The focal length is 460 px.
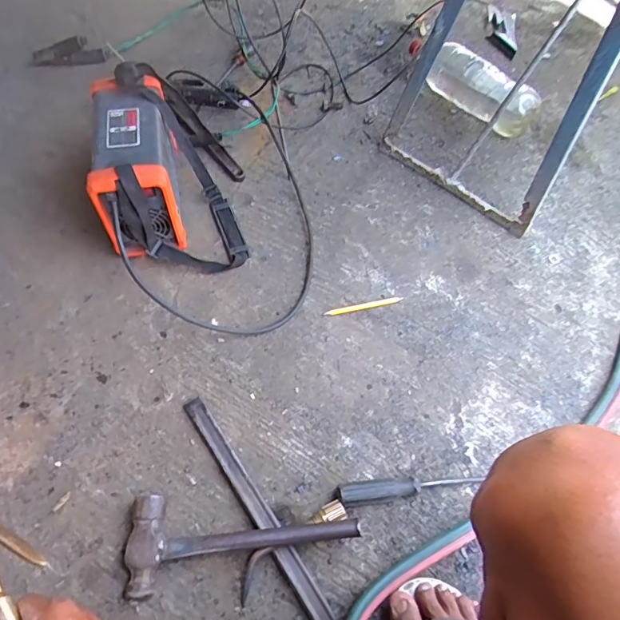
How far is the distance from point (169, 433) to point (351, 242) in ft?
1.35

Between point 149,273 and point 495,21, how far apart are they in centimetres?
98.0

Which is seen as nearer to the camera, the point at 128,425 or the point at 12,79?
the point at 128,425

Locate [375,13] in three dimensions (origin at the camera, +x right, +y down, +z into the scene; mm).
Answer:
(156, -699, 1093)

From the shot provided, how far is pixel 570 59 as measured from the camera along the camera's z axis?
3.266 feet

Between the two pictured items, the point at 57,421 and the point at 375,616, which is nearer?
the point at 375,616

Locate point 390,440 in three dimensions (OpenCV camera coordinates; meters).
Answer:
(0.110, 0.179, 0.632)

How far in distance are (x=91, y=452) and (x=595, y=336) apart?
76.4 centimetres

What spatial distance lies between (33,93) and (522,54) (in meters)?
1.04

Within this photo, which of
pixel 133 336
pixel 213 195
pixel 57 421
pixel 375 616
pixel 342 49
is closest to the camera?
pixel 375 616

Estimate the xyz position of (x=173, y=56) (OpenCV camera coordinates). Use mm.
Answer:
(-295, -549, 1001)

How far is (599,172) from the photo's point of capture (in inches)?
34.71

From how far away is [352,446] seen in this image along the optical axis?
2.053 ft

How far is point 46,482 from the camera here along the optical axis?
1.898 ft

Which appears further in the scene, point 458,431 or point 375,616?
point 458,431

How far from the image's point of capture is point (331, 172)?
84.8 cm

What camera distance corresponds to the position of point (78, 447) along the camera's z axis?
0.60 meters

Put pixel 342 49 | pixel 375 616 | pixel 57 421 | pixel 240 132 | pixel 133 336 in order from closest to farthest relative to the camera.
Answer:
pixel 375 616 < pixel 57 421 < pixel 133 336 < pixel 240 132 < pixel 342 49

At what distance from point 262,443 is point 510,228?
21.63 inches

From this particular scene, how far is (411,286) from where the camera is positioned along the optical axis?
0.74m

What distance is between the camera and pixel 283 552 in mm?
547

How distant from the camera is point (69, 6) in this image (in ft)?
3.35

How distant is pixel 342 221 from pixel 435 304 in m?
0.21
